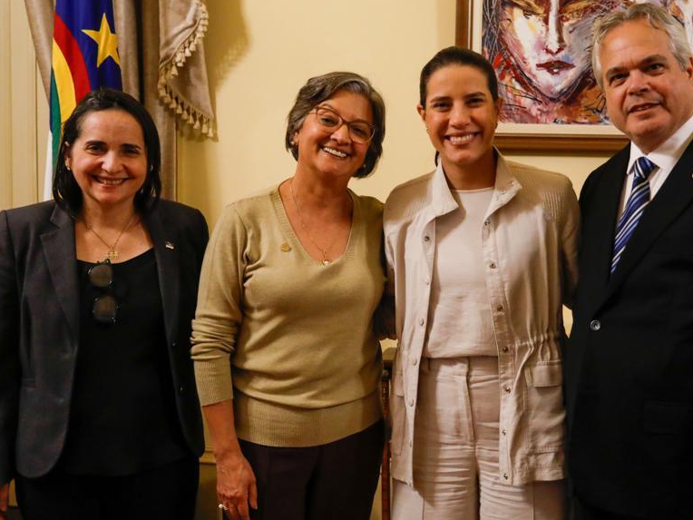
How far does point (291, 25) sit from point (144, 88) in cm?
58

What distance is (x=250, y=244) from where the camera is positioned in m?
1.66

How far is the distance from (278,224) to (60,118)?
1.36 meters

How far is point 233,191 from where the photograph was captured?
289 cm

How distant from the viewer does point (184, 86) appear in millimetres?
2778

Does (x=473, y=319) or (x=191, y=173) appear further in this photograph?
(x=191, y=173)

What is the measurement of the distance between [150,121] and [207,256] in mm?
333

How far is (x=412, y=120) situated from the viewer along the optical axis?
2753 mm

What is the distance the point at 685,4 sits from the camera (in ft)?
8.34

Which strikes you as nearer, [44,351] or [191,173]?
[44,351]

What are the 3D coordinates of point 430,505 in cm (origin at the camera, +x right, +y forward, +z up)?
(18, 164, -54)

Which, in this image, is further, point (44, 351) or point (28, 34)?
point (28, 34)

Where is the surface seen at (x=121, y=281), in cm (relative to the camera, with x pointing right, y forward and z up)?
(-48, 163, -5)

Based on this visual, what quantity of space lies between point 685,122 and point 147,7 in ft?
6.54

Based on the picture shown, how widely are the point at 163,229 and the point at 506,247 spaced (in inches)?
30.1

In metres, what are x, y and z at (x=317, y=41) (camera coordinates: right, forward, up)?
(-0.10, 2.78, 0.80)

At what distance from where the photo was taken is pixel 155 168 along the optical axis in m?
1.74

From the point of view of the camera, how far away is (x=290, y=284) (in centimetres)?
163

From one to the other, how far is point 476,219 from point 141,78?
162cm

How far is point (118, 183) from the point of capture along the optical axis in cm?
164

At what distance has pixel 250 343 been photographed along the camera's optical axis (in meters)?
1.67
